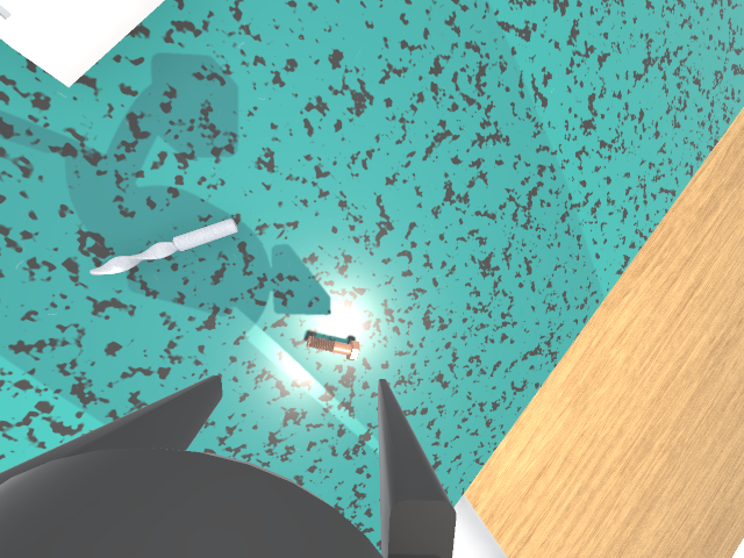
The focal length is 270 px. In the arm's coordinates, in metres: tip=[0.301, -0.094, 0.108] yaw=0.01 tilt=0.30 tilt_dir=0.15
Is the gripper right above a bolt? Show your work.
Bolt: pixel (335, 347)
Where the gripper would land: (296, 340)
Offset right in the image ≈ 0.025 m
Offset up in the image ≈ -0.003 m
Image right, in the arm's axes = (cos(yaw), sin(yaw)) = (cos(0.01), sin(0.01)) = (1.000, 0.010)
Image up, in the arm's axes = (-sin(yaw), cos(yaw)) = (-0.010, 1.000)
Move = offset right × image right + offset up × image up = 0.025 × (1.000, 0.010) + (-0.003) × (-0.010, 1.000) = (0.025, -0.003) m
Target = tip + move = (0.301, -0.094) + (0.025, -0.003) = (0.326, -0.097) m
Length of the move = √(0.025² + (-0.003)²) = 0.025 m
Lined up (within 0.02 m)? 0.025 ≥ 0.02, so no
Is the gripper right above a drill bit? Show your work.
Drill bit: pixel (169, 247)
Where the gripper would land: (296, 340)
Offset right in the image ≈ -0.067 m
Offset up in the image ≈ 0.063 m
Image right, in the arm's axes = (cos(yaw), sin(yaw)) = (cos(0.01), sin(0.01)) = (1.000, 0.010)
Image up, in the arm's axes = (-sin(yaw), cos(yaw)) = (-0.010, 1.000)
Move = offset right × image right + offset up × image up = -0.067 × (1.000, 0.010) + 0.063 × (-0.010, 1.000) = (-0.068, 0.062) m
Target = tip + move = (0.301, -0.094) + (-0.068, 0.062) = (0.233, -0.032) m
Length of the move = √((-0.068)² + 0.062²) = 0.092 m
Lined up (within 0.02 m)? 0.092 ≥ 0.02, so no
